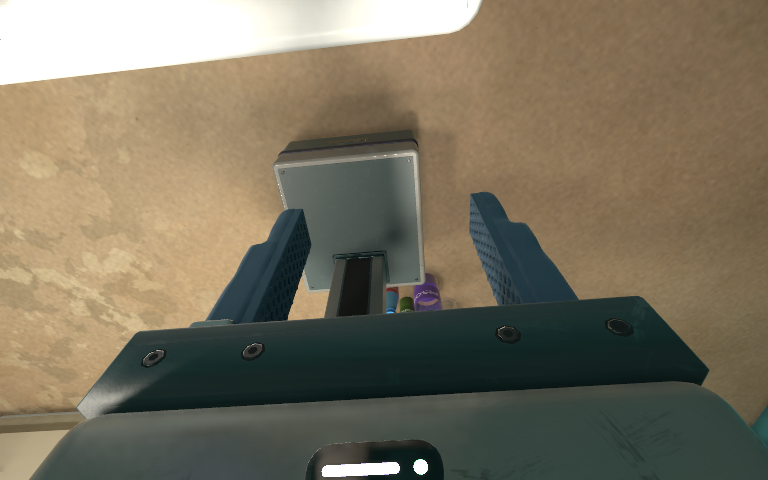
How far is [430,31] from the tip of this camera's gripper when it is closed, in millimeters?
277

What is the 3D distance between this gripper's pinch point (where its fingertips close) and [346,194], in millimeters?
944

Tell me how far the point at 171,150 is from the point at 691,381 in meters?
1.501

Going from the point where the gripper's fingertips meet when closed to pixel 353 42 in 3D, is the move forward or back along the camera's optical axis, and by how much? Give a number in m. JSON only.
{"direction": "forward", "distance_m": 0.200}

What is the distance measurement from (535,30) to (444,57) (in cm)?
27.6

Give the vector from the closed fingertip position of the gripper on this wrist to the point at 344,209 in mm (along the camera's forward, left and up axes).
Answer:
(954, 124, 86)

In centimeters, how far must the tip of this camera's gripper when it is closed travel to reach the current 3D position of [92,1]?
39.0

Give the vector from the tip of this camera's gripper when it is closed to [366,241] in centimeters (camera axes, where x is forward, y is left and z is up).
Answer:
(101.4, 5.9, -1.4)

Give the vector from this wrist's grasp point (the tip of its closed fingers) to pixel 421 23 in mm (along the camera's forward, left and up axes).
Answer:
(183, -34, 199)

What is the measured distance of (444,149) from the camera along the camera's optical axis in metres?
1.272

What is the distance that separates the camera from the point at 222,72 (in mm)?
1146

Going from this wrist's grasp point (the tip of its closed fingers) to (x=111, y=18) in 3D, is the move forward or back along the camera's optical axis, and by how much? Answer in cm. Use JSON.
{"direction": "forward", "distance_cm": 18.1}

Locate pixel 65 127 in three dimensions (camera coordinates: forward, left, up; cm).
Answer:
(123.9, 109.5, 38.7)

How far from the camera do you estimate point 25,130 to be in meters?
1.245

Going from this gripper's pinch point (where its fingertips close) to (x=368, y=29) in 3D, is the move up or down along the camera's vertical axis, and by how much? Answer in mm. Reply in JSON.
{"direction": "up", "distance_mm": 195}

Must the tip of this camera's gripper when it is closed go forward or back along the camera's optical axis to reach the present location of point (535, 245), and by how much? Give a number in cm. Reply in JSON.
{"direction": "back", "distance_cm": 4.7}

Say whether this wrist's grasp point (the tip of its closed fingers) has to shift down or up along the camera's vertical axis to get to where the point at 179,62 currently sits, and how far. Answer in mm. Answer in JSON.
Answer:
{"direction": "up", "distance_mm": 175}

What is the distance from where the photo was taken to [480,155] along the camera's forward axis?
128.2cm

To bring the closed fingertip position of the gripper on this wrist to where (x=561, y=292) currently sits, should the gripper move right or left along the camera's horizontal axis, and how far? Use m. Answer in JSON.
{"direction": "right", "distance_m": 0.046}

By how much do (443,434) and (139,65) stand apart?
0.463m
